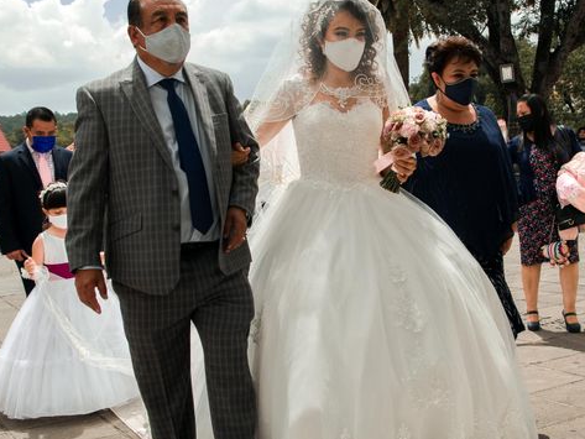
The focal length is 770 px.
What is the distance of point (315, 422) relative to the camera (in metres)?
2.85

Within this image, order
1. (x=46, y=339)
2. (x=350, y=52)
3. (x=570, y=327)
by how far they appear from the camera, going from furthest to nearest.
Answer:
(x=570, y=327)
(x=46, y=339)
(x=350, y=52)

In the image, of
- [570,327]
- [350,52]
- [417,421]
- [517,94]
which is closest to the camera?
[417,421]

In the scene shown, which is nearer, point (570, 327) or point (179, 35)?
point (179, 35)

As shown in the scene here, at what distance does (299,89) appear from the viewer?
3703mm

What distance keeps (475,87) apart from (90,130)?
2041 millimetres

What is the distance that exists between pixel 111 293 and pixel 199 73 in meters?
2.69

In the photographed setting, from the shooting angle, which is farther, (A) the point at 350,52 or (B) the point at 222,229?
(A) the point at 350,52

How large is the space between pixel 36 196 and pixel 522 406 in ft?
12.8

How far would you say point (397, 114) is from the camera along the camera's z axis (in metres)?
3.60

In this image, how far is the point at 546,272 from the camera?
9470 mm

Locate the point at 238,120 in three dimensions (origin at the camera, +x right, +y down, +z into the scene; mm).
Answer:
(-228, -416, 3270)

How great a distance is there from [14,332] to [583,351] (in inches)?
153

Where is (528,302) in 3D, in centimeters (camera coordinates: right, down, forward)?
(194, 68, 626)

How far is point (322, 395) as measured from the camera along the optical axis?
287 cm

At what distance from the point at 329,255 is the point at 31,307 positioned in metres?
2.63

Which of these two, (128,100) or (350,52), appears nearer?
(128,100)

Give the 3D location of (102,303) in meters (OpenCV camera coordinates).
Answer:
(-1.28, 0.57, 5.27)

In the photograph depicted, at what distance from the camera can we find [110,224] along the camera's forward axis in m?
3.08

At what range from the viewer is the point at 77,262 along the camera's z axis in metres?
3.01

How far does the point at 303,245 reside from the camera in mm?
3322

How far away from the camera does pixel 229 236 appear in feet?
10.2

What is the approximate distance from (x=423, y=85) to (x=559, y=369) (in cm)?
4008
